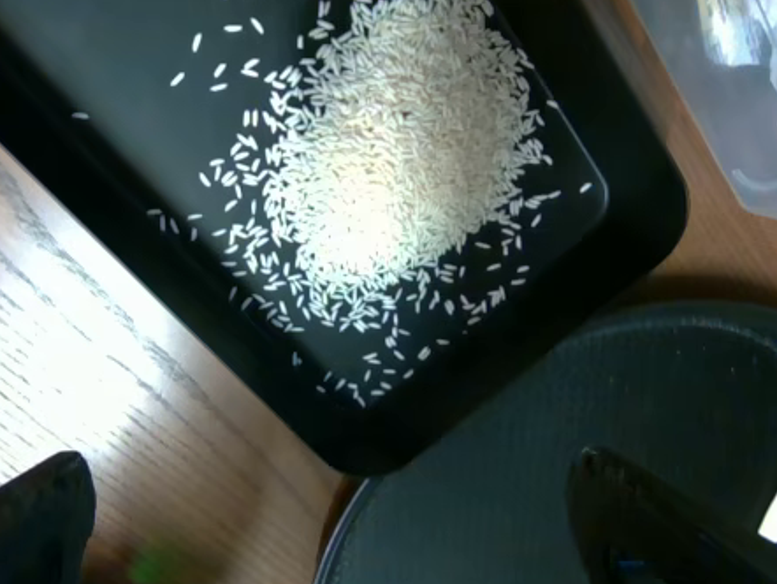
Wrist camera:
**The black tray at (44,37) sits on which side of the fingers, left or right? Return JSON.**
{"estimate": "left"}

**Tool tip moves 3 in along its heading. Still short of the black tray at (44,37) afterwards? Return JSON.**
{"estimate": true}

